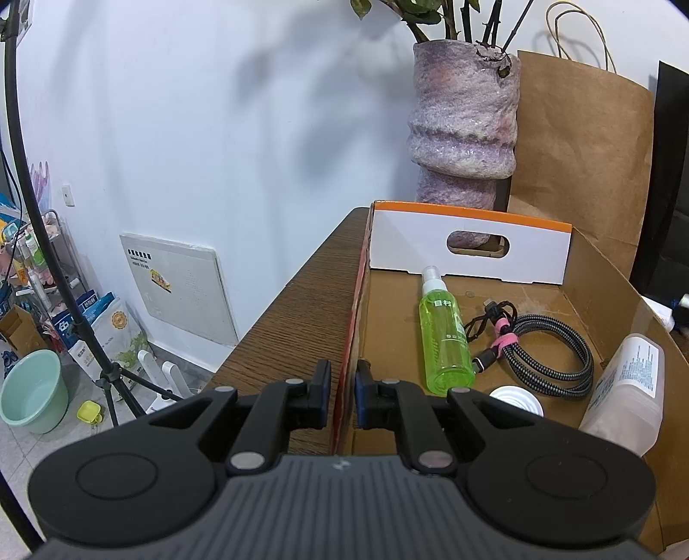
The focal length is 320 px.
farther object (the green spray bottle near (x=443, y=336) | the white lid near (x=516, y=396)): the green spray bottle
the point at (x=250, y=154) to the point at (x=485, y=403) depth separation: 17.8 inches
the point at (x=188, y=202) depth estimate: 25.5 inches
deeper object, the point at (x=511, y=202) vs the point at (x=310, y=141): the point at (x=310, y=141)
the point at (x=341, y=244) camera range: 14.8 inches
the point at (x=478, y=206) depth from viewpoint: 13.5 inches
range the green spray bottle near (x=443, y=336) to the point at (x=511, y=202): 10.4 inches
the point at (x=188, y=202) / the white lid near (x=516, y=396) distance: 28.0 inches
